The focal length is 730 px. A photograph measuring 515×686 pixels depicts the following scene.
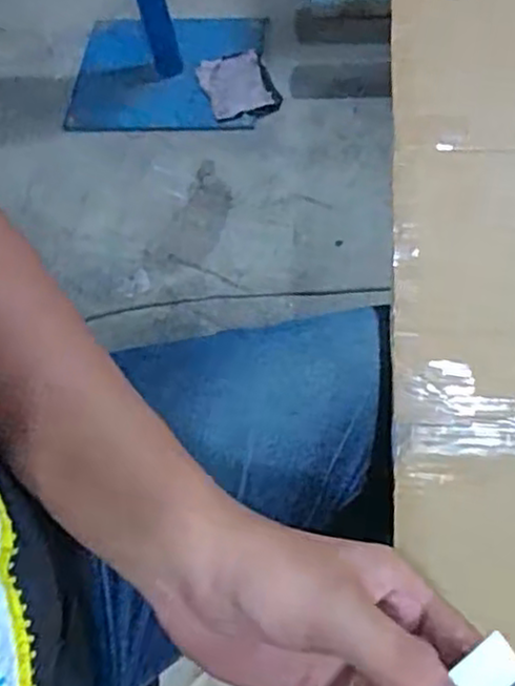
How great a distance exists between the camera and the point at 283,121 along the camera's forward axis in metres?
1.62

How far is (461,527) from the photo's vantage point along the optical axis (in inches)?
22.26

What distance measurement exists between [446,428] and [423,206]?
0.668ft

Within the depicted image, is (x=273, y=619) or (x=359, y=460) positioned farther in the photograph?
(x=359, y=460)

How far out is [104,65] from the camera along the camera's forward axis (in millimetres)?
1779

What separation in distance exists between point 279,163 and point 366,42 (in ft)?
1.16

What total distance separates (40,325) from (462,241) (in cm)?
38.7

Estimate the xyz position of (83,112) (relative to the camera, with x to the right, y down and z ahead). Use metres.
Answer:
(-0.432, -0.588, 1.811)

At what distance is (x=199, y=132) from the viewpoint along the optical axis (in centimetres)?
163.2

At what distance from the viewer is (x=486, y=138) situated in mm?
669

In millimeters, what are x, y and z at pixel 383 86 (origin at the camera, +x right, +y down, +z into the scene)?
(286, -593, 1576)

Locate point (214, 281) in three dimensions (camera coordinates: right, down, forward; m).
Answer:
(-0.079, -0.137, 1.471)

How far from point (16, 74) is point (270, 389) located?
158.6 centimetres

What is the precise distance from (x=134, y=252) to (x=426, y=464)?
3.468 ft

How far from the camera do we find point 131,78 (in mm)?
1758

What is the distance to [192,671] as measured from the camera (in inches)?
24.41

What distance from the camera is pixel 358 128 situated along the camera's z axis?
152.2 centimetres

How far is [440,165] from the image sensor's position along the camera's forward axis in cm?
66.8

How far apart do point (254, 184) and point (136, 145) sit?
0.958 feet
